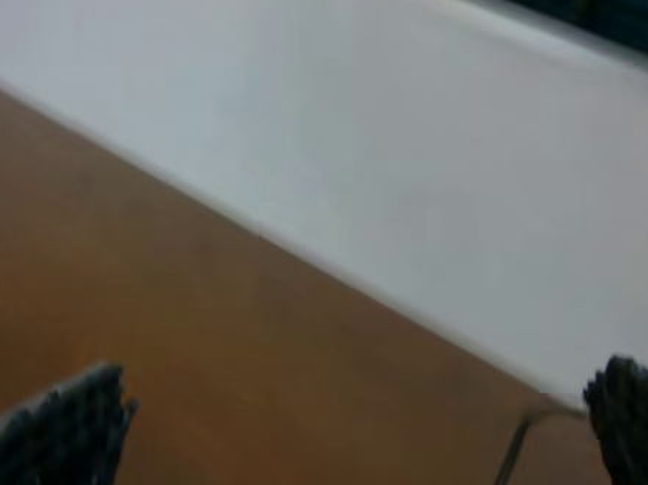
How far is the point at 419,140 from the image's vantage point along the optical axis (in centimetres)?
56.4

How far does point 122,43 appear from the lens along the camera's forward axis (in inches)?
27.07

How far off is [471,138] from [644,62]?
187 millimetres

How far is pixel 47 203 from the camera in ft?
1.768

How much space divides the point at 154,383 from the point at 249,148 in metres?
0.377

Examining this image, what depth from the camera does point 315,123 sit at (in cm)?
60.8

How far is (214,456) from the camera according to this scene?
31.7 centimetres

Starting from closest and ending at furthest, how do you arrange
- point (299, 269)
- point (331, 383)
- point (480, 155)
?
point (331, 383), point (480, 155), point (299, 269)

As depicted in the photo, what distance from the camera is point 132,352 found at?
1.235 feet

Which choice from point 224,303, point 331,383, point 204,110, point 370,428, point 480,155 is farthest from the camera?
point 204,110

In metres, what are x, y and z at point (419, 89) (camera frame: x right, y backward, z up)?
(0.112, -0.549, 0.180)

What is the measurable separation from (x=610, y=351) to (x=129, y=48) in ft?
2.464

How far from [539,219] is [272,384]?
353mm

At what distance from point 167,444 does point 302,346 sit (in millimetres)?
163

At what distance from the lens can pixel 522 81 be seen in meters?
0.504

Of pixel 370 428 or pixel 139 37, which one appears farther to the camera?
pixel 139 37

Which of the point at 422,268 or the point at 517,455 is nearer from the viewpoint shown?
the point at 517,455

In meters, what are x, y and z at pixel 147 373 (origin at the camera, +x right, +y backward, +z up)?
(-0.131, -0.362, -0.097)

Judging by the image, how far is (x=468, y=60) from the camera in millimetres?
520

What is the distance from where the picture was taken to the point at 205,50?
640 mm

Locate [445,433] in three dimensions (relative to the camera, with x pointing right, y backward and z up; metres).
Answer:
(0.105, -0.406, -0.164)

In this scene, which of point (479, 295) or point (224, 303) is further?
point (479, 295)

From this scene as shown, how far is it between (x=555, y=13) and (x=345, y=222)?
0.340 meters
